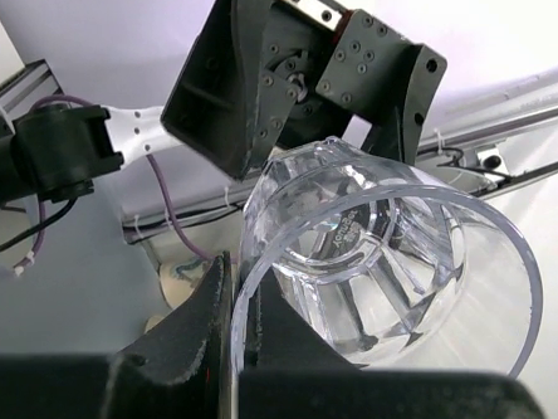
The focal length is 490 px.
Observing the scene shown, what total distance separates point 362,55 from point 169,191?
62.4cm

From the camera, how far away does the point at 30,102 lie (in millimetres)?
644

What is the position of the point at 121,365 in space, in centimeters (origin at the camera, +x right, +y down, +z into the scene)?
(-1.3, 1.3, 3.9)

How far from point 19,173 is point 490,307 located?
44.0 cm

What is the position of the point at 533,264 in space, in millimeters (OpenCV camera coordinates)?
(67, 15, 131)

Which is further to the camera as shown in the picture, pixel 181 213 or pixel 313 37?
pixel 181 213

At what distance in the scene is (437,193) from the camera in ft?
0.38

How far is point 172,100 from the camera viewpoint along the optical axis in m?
0.24

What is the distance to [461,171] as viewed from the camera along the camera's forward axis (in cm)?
77.3

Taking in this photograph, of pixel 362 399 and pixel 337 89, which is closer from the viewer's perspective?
pixel 362 399

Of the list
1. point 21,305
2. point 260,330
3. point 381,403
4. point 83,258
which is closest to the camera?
point 381,403

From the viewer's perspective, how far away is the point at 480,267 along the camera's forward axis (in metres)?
0.15

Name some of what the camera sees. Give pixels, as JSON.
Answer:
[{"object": "glass", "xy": [393, 268]}]

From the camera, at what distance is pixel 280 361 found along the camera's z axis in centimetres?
7.3

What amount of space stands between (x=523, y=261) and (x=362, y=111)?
6.37 inches

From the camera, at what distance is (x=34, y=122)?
17.02 inches

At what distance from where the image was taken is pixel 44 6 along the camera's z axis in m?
0.67

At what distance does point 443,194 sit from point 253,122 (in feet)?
0.31
